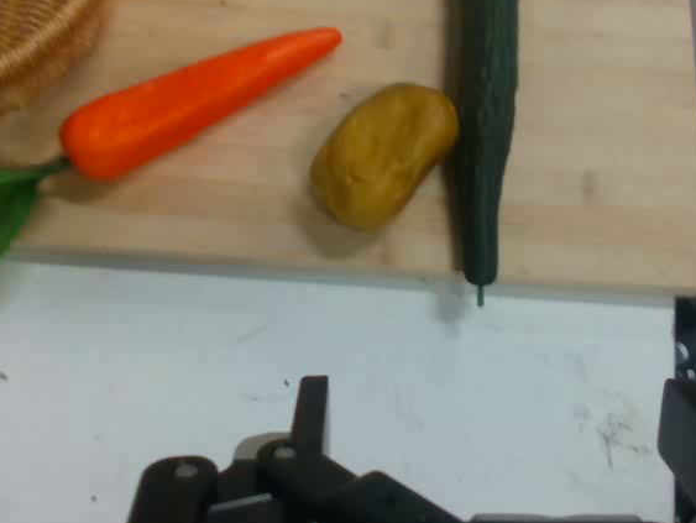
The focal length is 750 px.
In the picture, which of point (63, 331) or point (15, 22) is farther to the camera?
point (15, 22)

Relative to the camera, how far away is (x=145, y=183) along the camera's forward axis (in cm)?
44.0

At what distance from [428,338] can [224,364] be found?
11.5 cm

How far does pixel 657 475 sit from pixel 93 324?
1.051 ft

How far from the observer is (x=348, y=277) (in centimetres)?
43.2

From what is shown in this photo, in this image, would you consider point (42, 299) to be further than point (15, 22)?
No

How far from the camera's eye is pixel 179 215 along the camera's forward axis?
1.427ft

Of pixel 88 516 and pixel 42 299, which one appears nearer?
pixel 88 516

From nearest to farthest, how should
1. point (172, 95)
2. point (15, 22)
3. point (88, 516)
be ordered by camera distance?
point (88, 516) → point (172, 95) → point (15, 22)

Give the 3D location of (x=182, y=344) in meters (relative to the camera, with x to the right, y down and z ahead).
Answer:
(-0.092, 0.046, 0.421)

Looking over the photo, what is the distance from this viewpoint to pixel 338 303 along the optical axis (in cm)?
42.9

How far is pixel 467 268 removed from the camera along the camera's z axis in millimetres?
410

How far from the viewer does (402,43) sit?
1.533ft

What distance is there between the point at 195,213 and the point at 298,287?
0.073 m

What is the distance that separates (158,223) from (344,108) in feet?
0.425

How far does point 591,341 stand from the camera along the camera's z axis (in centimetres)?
42.5

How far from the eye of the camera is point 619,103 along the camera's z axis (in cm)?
45.7

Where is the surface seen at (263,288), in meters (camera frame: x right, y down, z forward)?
(-0.048, 0.016, 0.431)

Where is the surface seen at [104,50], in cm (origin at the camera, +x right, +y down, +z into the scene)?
(-14.8, -12.9, 46.2)

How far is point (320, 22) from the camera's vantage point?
0.471 m

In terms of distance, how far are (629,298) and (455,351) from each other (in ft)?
0.353

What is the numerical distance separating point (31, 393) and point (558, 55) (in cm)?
36.6

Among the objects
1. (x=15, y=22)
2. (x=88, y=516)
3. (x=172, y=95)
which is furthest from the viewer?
(x=15, y=22)
